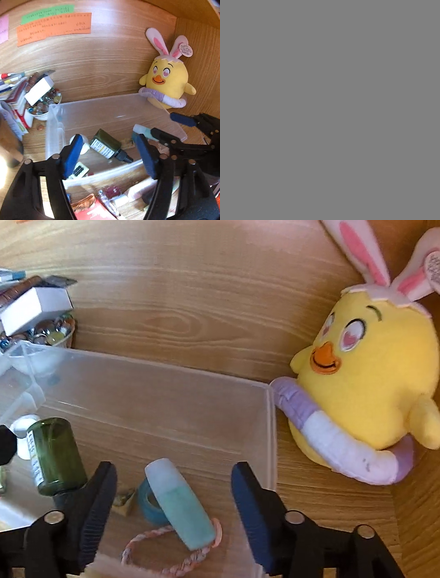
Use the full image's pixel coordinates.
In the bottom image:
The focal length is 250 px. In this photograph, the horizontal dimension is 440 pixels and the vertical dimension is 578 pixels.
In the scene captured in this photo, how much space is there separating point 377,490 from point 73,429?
0.333m

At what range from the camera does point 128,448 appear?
0.225 m

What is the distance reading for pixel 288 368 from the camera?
33.1cm

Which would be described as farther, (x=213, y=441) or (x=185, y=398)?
(x=213, y=441)

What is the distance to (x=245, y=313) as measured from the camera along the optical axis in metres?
0.292

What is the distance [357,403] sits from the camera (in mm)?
172

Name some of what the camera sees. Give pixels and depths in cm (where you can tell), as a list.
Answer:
- pink braided cord (164, 561)
- blue tape ring (148, 505)
- yellow plush chick (378, 387): 16.2 cm
- teal bottle (180, 505): 15.9 cm
- green bottle (57, 457): 15.0 cm

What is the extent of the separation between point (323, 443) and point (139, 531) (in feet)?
0.493

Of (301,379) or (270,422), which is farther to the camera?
(301,379)

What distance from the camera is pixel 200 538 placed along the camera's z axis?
0.145 m

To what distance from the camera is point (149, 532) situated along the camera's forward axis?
0.548 feet

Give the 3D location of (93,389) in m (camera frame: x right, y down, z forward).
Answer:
(-0.124, -0.010, 0.230)

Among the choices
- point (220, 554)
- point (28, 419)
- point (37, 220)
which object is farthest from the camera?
point (37, 220)

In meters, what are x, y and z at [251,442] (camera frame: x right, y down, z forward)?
(0.030, 0.040, 0.234)

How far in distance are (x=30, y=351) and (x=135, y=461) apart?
0.159 metres

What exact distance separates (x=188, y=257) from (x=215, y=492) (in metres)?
0.245

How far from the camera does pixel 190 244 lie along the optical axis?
24.4cm

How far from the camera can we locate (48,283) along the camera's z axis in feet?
0.790
